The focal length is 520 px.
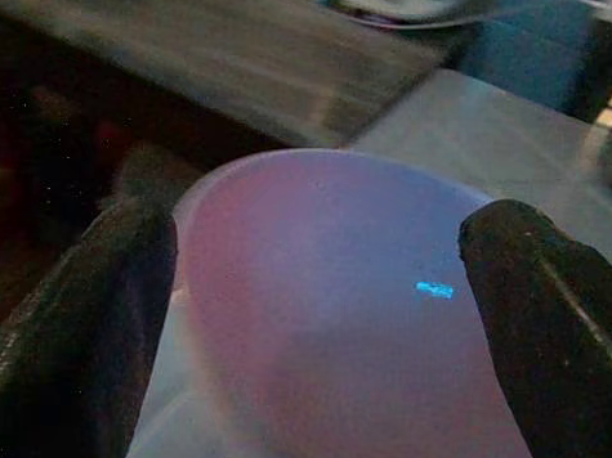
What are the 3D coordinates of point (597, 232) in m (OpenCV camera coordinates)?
(0.211, 0.002, 0.388)

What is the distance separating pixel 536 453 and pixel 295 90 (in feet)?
1.23

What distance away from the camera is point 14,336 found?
60mm

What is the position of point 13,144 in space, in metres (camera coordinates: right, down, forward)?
(-0.533, -0.154, 0.926)

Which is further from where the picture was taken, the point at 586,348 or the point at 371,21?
the point at 371,21

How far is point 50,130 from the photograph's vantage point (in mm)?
944

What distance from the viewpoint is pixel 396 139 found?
41.1cm

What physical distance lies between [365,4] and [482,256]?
0.64m

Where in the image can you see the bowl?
[326, 275]

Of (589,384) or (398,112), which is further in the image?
(398,112)

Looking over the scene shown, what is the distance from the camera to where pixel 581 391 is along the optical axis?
6.8 centimetres

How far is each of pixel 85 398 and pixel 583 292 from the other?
6.4cm

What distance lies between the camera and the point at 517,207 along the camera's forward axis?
9.4cm

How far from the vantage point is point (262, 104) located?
39.0cm

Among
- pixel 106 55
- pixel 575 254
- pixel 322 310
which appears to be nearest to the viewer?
pixel 575 254

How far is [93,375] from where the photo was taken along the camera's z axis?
6.2cm

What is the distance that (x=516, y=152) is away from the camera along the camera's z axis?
460mm

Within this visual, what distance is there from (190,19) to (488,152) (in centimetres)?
30.2
